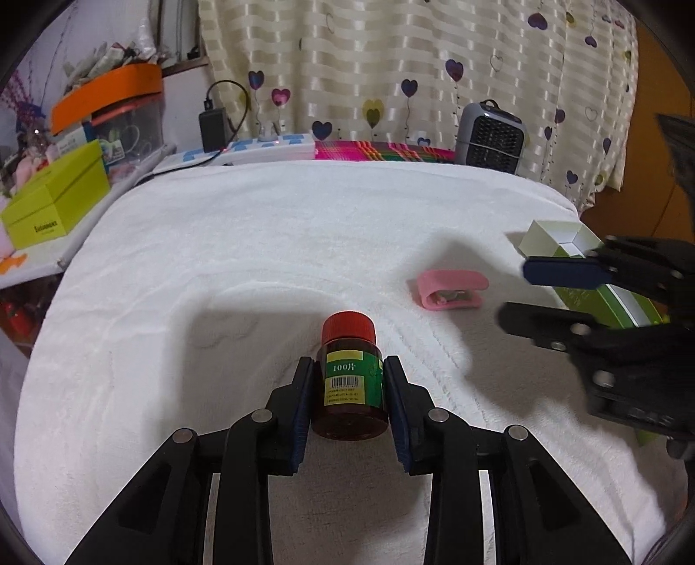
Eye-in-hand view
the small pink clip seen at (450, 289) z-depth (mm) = 158
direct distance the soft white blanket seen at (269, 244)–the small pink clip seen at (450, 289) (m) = 0.132
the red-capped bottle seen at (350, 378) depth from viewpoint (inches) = 3.7
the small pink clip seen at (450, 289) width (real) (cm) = 2.6
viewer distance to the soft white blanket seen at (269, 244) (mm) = 193
